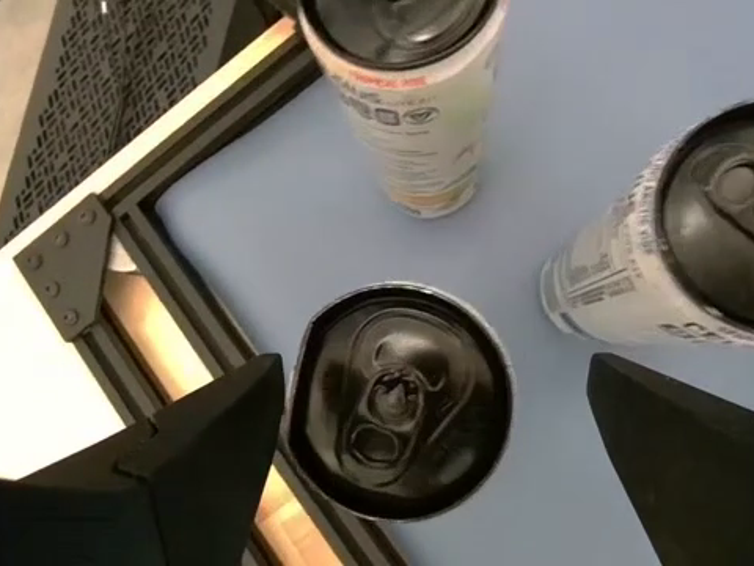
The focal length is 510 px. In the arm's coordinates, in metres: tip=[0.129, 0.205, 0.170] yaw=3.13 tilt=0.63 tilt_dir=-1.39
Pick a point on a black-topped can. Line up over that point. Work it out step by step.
Black-topped can: pixel (399, 401)
Where the gripper would land: (436, 376)
Gap right in the picture ≈ -0.008 m
Gap up in the picture ≈ -0.005 m
Picture right, in the arm's axes = (cos(yaw), sin(yaw)) = (cos(3.13), sin(3.13)) = (-1.000, 0.012)
Picture up, in the arm's axes = (-sin(yaw), cos(yaw)) = (-0.012, -1.000)
Move = gap right × picture right + gap up × picture up = -0.008 × (-1.000, 0.012) + (-0.005) × (-0.012, -1.000) = (0.008, 0.005) m
Target = tip + move = (0.129, 0.205) + (0.008, 0.005) = (0.137, 0.210) m
Distance to move = √(0.008² + 0.005²) = 0.009 m
Already lined up (within 0.02 m)? 0.009 < 0.02, so yes
